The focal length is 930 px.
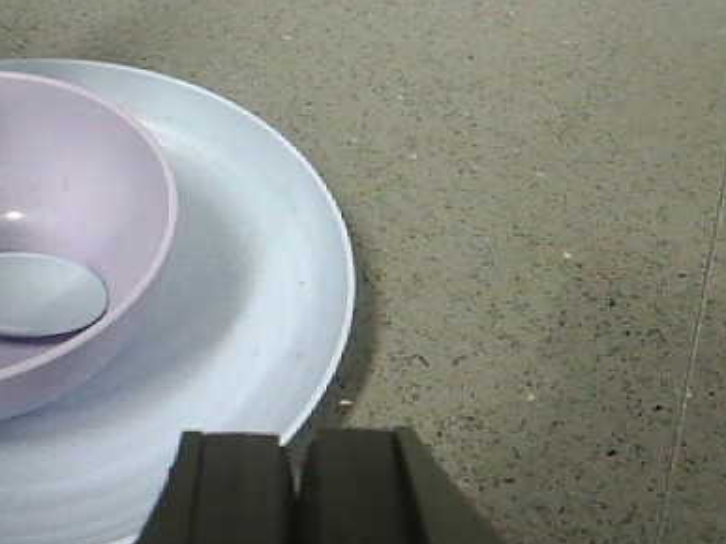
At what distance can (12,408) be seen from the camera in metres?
0.257

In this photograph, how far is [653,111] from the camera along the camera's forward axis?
1.515 ft

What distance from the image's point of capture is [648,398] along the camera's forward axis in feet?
1.128

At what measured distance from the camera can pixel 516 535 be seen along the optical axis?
0.299m

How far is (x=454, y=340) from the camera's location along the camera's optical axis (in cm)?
34.7

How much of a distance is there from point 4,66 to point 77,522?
19.5 cm

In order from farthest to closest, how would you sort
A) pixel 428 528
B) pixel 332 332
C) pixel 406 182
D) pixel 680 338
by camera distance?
pixel 406 182, pixel 680 338, pixel 332 332, pixel 428 528

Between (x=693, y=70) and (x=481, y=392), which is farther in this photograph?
(x=693, y=70)

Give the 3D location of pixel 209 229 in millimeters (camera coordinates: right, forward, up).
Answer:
(-59, 355, 16)

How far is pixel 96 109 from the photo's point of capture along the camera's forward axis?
1.045 feet

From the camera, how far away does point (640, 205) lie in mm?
414

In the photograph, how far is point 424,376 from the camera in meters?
0.334

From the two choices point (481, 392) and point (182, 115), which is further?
point (182, 115)

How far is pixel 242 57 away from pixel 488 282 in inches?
6.73

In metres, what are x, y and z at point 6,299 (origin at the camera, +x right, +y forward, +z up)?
(-0.119, 0.306, -0.009)

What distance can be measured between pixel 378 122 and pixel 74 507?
0.746 ft

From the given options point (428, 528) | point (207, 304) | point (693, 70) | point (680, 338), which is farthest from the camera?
point (693, 70)

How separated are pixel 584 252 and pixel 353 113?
12.1 centimetres

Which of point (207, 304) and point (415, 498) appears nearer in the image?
point (415, 498)

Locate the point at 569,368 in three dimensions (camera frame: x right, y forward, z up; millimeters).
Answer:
(75, 347, -35)

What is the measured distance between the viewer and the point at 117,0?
46.5cm

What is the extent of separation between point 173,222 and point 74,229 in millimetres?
70

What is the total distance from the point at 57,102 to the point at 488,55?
9.29 inches
